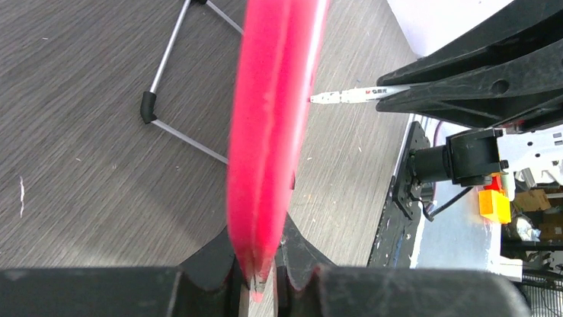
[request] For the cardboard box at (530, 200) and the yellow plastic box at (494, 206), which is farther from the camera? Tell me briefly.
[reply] I'd go with the cardboard box.
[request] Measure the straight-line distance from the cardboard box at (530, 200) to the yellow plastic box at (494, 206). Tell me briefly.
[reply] 421.9 cm
